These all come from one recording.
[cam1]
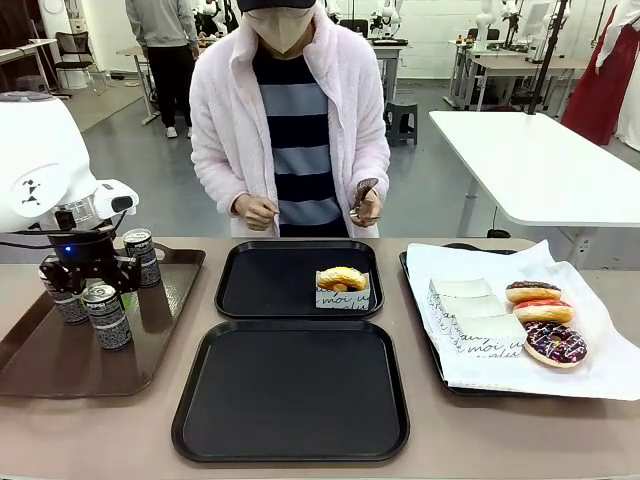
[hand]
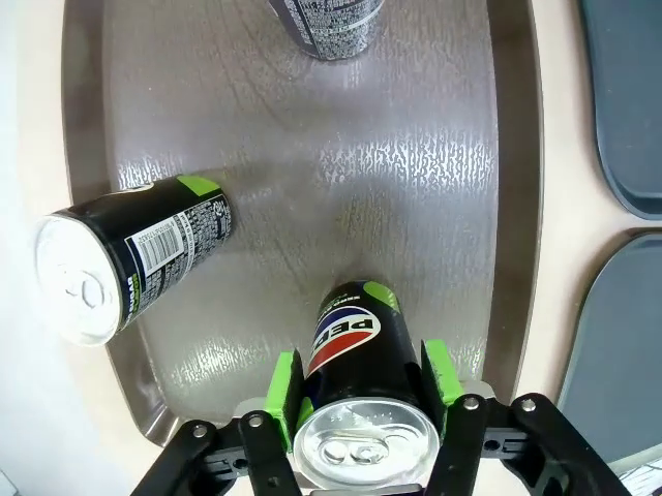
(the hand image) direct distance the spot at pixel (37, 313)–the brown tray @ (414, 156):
342 millimetres
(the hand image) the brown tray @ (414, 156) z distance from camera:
203 millimetres
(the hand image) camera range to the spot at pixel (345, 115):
199 millimetres
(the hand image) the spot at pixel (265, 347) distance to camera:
248 millimetres
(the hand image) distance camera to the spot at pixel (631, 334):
226 millimetres
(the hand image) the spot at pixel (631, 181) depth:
193 millimetres
